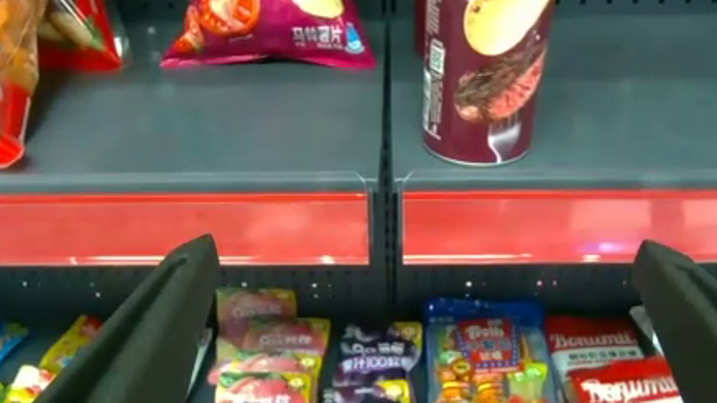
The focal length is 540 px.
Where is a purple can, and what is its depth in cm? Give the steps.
Pixel: (481, 64)
Opposite edges: (425, 70), (543, 70)
Size in pixels = 543 - 425 = 118 px
Real size: about 6.1 cm
Distance = focal length * real size / size in pixels = 540 * 6.1 / 118 = 27.9 cm
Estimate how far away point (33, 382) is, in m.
0.668
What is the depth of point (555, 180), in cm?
28.4
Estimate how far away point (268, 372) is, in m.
0.637
